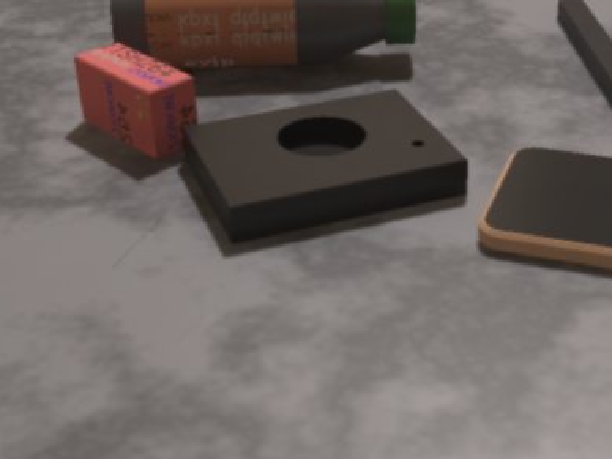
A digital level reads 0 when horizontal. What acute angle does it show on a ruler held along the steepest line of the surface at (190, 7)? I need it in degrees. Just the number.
57
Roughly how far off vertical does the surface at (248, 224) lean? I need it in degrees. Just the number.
0
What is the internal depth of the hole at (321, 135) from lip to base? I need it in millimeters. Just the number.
10
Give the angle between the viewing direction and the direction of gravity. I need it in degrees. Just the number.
59
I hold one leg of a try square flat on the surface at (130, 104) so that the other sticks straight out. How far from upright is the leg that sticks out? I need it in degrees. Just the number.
90
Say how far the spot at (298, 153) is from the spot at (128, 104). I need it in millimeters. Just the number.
71
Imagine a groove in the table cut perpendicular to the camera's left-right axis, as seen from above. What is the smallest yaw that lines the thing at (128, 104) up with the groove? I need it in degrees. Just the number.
40
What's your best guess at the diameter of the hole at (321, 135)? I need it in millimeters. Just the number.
34
